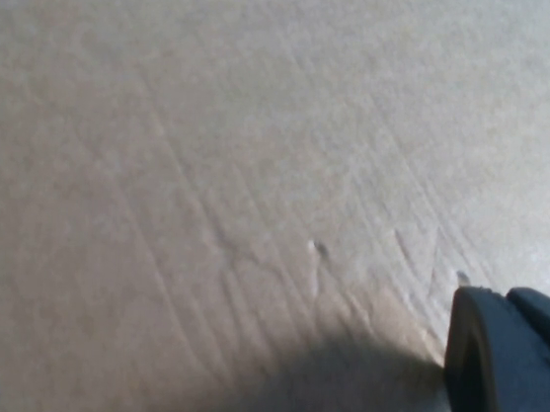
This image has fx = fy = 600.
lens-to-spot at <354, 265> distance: 11.9 cm.
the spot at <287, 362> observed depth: 10.4 cm.
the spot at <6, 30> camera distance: 11.3 cm.
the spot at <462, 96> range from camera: 15.8 cm.
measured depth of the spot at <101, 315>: 9.5 cm.
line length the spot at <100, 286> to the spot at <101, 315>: 0.5 cm.
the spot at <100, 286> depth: 9.7 cm.
